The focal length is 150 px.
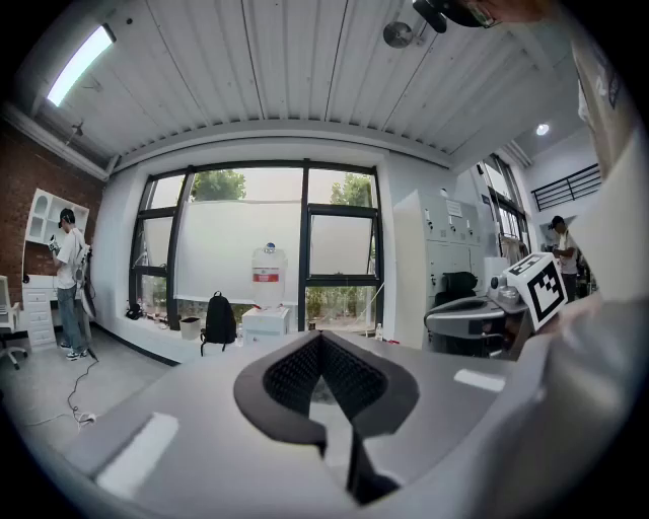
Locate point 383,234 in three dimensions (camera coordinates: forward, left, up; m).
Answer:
(1.777, -0.745, 0.285)

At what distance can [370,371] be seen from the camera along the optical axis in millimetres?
55

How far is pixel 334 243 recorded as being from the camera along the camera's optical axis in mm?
1862

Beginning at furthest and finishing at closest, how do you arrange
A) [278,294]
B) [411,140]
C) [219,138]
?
1. [411,140]
2. [219,138]
3. [278,294]

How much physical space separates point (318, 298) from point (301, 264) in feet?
1.56

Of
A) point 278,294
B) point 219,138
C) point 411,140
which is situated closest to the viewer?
point 278,294

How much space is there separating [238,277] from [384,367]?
6.253 ft

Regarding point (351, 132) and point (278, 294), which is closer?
point (278, 294)

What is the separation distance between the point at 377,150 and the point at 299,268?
177.8 cm

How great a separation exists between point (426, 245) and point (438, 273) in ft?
0.83

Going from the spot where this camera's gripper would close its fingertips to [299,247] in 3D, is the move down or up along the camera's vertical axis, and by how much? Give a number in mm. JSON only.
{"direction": "up", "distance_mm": 166}

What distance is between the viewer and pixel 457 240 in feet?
3.75

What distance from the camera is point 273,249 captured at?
1.12m

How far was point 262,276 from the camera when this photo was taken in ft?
3.39

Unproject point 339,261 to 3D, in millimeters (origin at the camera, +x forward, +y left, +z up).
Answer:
(1867, -204, -37)

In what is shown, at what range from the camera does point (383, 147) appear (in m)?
1.67

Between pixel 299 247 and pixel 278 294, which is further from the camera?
pixel 299 247

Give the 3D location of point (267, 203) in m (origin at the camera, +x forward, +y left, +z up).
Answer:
(1.782, 0.687, 0.682)

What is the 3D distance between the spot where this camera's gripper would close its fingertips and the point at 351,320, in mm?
1906

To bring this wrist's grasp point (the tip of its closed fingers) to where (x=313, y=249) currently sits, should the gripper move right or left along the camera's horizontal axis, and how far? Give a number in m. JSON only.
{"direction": "left", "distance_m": 0.112}

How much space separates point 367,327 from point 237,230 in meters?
2.04

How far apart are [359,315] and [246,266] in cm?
150.6

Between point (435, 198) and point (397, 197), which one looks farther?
point (397, 197)

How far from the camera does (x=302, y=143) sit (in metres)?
1.55

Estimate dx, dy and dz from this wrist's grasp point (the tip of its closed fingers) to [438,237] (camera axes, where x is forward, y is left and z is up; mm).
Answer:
(1009, -981, 227)

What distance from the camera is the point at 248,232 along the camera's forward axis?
172.4cm

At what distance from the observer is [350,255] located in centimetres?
189.6
